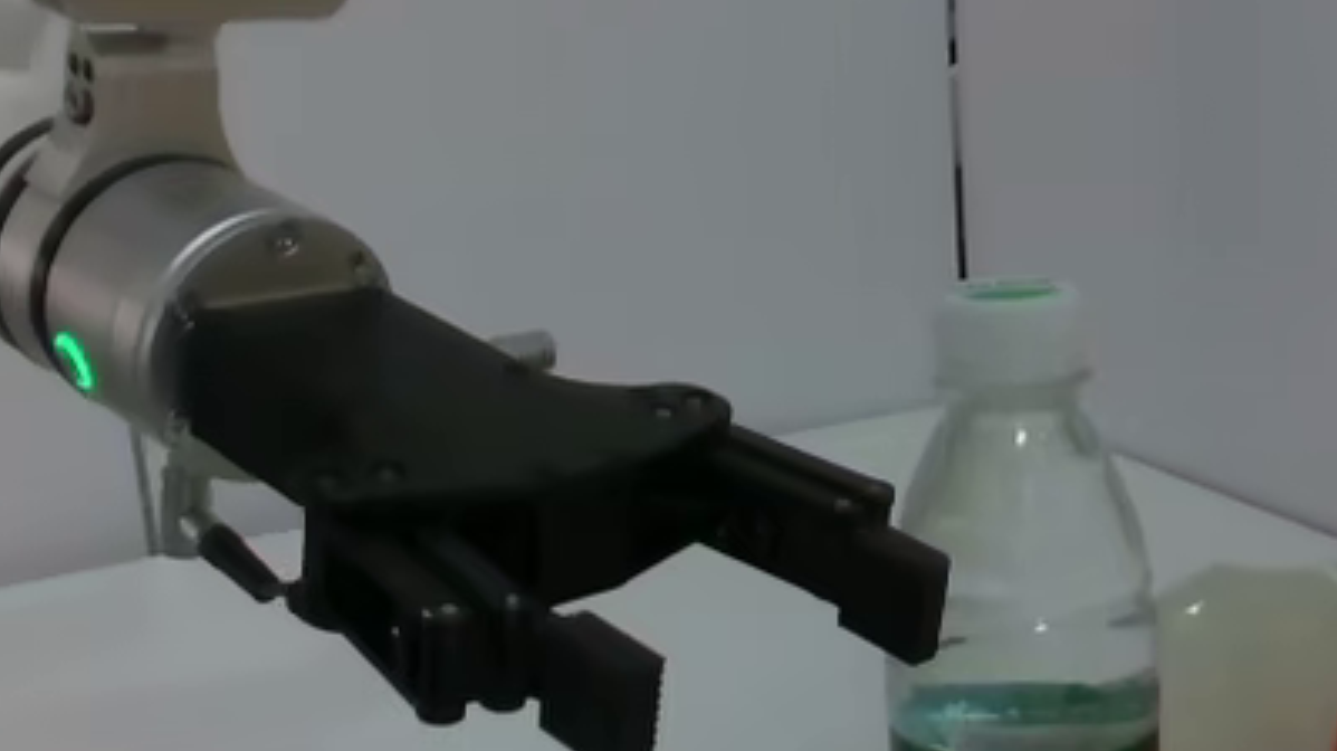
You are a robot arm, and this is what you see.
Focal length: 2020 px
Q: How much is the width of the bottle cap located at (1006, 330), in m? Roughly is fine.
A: 0.03
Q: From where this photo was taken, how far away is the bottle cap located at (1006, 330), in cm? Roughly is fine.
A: 41
